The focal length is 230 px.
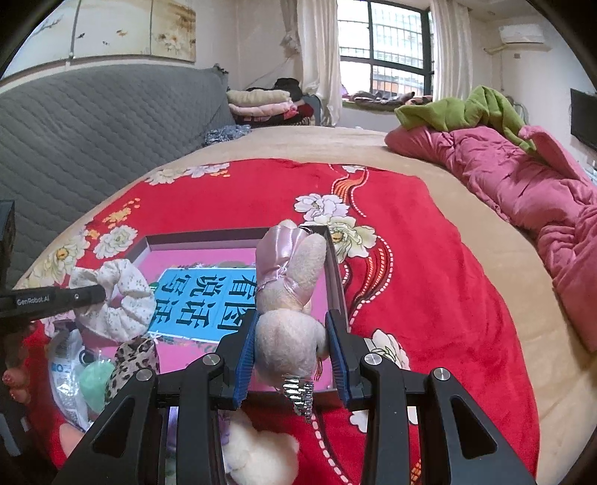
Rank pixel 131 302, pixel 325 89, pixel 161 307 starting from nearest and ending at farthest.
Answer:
pixel 131 302 < pixel 161 307 < pixel 325 89

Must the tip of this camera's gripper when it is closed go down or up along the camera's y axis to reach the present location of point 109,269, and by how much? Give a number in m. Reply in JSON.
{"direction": "up", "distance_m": 0.021}

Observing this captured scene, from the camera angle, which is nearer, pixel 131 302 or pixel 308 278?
pixel 308 278

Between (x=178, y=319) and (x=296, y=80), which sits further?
(x=296, y=80)

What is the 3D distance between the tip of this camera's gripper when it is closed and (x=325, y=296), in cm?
11.6

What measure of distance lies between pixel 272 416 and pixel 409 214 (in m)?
0.39

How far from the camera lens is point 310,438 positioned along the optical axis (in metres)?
0.13

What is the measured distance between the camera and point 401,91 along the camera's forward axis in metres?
2.53

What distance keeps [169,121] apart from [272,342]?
1.22 metres

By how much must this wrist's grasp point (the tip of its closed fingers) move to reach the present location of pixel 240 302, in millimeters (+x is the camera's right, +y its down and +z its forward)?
(-60, 14, 114)

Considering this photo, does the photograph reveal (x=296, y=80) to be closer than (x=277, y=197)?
No

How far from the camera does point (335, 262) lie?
0.25 meters

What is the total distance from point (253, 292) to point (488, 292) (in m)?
0.31

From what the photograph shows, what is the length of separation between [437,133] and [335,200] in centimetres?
67.5

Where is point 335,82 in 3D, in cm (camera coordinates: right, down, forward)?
(44.7, -186.8, 194.3)

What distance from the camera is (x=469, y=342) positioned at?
0.18m

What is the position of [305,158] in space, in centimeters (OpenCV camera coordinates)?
(3.5, -32.9, 73.1)

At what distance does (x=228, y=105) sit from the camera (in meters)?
1.48

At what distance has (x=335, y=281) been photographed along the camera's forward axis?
0.772ft

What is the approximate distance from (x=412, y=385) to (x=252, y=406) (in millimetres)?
135

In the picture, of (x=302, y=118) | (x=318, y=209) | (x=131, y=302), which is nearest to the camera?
(x=131, y=302)

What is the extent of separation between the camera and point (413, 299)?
0.24 metres

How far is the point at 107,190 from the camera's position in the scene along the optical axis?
58.8 cm

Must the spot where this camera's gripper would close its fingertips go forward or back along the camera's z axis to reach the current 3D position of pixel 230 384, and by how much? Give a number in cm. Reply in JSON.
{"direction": "back", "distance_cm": 6.3}

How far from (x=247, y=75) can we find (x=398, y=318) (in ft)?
9.37

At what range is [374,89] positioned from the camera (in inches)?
102.39

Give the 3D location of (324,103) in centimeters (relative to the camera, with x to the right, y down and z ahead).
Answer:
(32.5, -168.1, 212.3)
